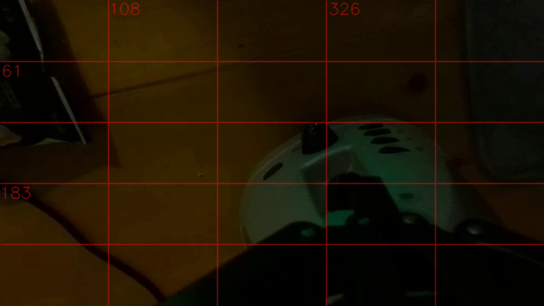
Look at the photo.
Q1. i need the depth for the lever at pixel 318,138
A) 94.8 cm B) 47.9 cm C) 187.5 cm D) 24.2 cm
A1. D

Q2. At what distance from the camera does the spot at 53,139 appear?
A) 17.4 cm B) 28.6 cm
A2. B

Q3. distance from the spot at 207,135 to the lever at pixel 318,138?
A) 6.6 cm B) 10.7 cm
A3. B

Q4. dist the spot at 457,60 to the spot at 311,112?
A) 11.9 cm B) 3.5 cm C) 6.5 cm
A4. A

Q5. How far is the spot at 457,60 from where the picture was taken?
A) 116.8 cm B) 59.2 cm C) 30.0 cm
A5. C

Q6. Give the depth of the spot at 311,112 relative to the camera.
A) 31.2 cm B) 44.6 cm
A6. A

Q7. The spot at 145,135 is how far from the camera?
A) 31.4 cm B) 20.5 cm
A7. A

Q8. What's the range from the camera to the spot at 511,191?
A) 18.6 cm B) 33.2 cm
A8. B

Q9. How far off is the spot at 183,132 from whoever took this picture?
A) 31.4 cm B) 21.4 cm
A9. A

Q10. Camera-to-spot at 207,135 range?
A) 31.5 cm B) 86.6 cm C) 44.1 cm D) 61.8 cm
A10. A

